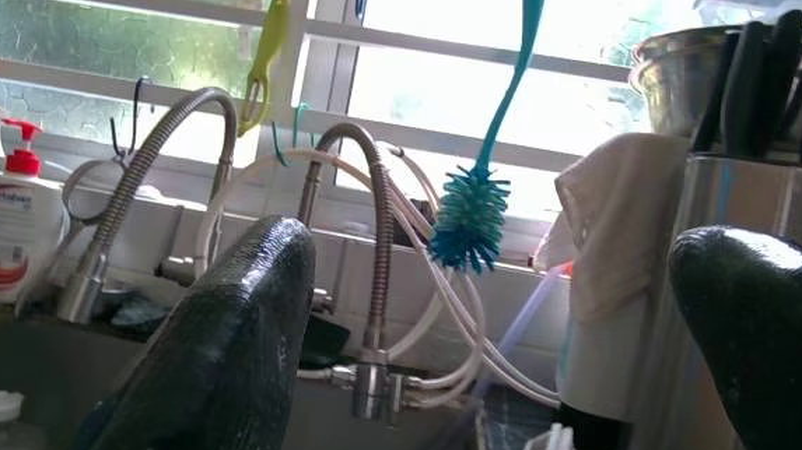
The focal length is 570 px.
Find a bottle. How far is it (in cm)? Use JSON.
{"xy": [16, 213], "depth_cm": 56.7}
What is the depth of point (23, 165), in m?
0.584
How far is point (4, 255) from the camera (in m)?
0.563
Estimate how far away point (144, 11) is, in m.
0.663
